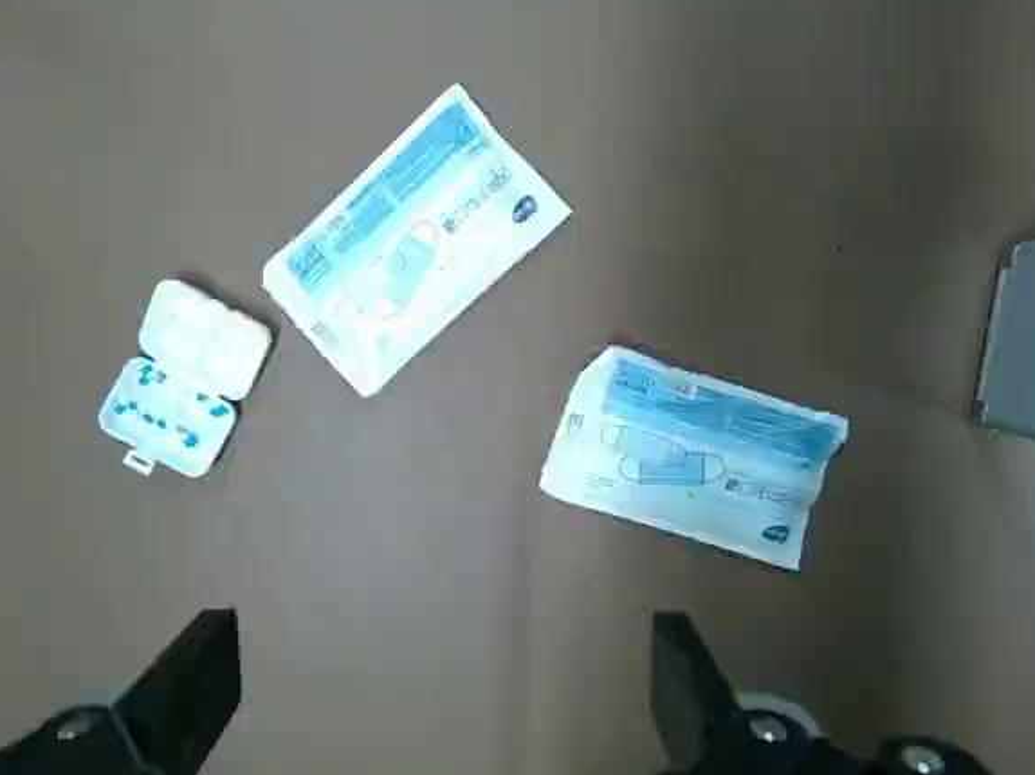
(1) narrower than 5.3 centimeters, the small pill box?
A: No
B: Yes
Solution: A
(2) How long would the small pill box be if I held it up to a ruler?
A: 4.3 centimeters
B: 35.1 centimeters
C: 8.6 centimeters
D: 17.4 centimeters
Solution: D
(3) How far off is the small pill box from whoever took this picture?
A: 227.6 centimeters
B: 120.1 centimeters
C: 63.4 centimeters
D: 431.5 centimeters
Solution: C
